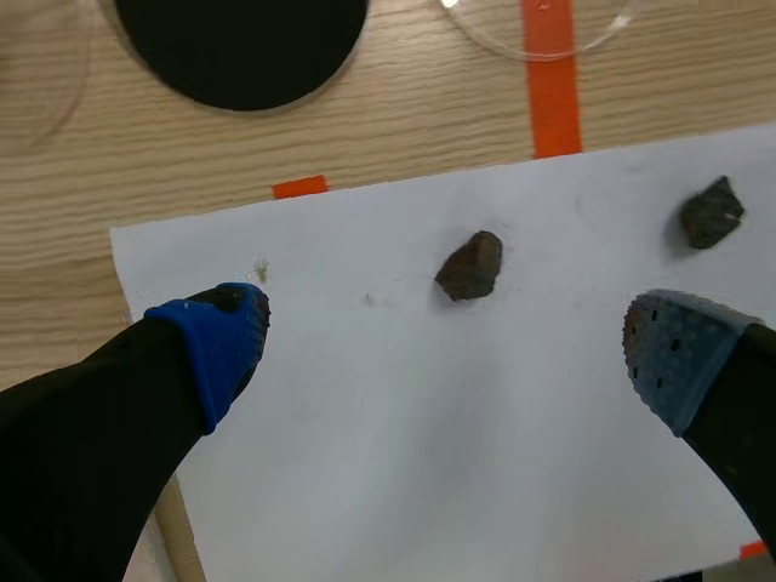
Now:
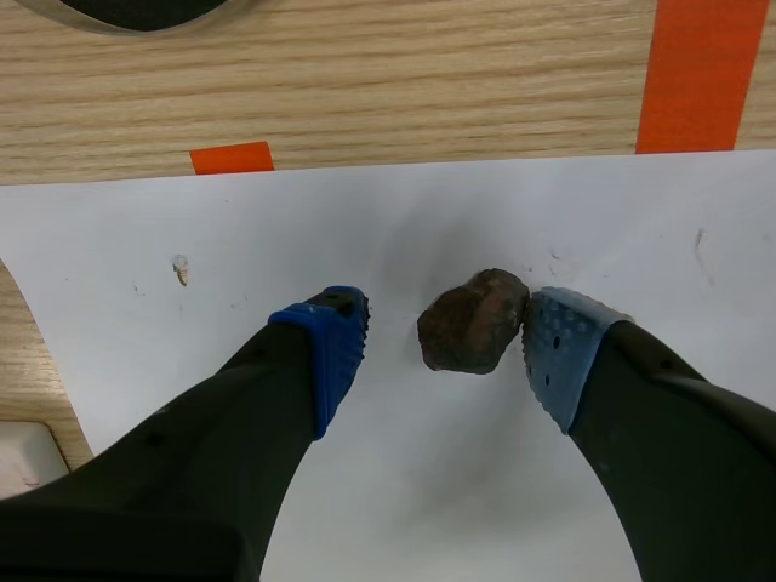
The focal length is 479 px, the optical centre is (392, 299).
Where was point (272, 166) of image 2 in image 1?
[326, 189]
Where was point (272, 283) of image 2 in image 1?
[326, 270]
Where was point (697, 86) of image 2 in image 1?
[555, 122]
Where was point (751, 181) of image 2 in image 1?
[595, 168]
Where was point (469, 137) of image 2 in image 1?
[443, 160]
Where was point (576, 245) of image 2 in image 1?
[513, 217]
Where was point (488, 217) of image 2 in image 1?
[460, 206]
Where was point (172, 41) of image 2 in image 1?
[263, 120]
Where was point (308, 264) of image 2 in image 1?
[351, 253]
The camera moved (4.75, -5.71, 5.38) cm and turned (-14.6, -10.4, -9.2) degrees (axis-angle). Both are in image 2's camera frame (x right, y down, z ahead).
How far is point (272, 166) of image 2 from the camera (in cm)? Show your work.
Match in image 1: (326, 189)
Lens distortion: small
With the camera's turn undone = (326, 189) rotated by (14.6, 10.4, 9.2) degrees = (442, 47)
Shift in x = 442 − 272 = 170 px
Pixels from centre = 442 − 392 = 50 px
Depth = (focal length × move right − pixels from centre × move ahead) / shift = (479 × 4.75 − 50 × 5.38) / 170 = (2275.25 − 269) / 170 = 2006.25 / 170 = 11.8 cm
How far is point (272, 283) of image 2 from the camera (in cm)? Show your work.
Match in image 1: (326, 270)
Lens distortion: small
With the camera's turn undone = (326, 270) rotated by (14.6, 10.4, 9.2) degrees = (428, 140)
Shift in x = 428 − 272 = 156 px
Pixels from centre = 428 − 392 = 36 px
Depth = (focal length × move right − pixels from centre × move ahead) / shift = (479 × 4.75 − 36 × 5.38) / 156 = (2275.25 − 193.68) / 156 = 2081.57 / 156 = 13.3 cm
